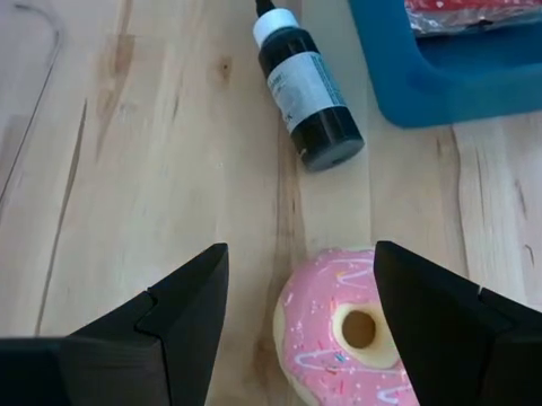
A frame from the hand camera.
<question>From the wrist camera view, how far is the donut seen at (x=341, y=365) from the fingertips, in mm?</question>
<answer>79 mm from the fingertips.</answer>
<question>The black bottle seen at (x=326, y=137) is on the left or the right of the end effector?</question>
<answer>Right for the black bottle seen at (x=326, y=137).</answer>
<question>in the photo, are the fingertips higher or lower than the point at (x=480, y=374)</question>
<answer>In the photo, the fingertips appear higher than the point at (x=480, y=374).</answer>
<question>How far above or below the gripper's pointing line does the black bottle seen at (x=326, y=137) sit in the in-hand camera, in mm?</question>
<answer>Roughly 19 mm up.</answer>
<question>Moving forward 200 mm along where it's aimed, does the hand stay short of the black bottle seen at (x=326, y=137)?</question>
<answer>nope</answer>
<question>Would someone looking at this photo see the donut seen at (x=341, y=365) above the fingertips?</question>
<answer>Nope.</answer>
